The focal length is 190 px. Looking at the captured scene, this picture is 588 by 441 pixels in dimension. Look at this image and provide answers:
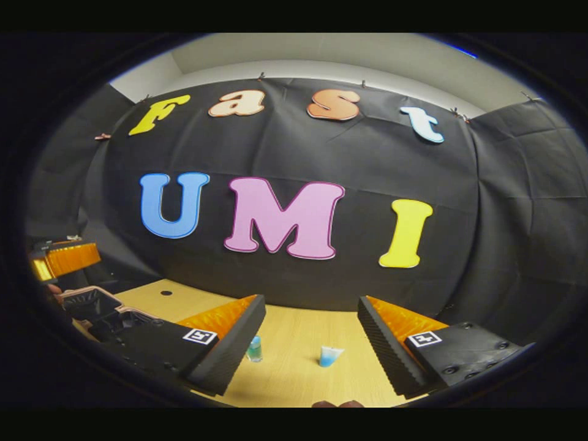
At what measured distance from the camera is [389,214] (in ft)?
1.941

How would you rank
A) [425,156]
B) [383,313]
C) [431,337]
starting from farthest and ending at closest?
[425,156] > [383,313] > [431,337]

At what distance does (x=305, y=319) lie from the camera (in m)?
0.597

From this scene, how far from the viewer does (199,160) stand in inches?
25.44

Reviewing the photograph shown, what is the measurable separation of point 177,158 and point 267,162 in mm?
443

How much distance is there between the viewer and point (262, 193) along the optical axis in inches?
24.61

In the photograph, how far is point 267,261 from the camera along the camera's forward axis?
653mm

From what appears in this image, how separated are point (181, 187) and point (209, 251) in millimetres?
339

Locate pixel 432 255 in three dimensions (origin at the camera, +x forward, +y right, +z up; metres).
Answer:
(0.579, 0.556, -0.150)

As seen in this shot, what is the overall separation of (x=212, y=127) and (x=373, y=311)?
0.857 meters

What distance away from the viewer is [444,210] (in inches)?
22.04

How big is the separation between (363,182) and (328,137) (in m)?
0.225

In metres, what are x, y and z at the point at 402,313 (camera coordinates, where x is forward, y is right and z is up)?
(0.094, 0.072, -0.070)

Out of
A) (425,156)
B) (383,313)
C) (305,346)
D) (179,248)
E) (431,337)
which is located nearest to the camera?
(431,337)

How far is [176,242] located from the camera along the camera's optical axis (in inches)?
27.31

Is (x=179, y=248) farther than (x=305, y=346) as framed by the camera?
Yes

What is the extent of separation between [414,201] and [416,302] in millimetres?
498

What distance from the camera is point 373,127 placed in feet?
1.902

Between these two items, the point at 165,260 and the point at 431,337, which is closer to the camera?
the point at 431,337

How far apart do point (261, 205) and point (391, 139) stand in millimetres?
568

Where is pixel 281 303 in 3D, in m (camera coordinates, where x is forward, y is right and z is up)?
(0.672, -0.057, -0.372)

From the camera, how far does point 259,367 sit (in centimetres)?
32.4

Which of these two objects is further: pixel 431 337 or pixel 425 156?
pixel 425 156
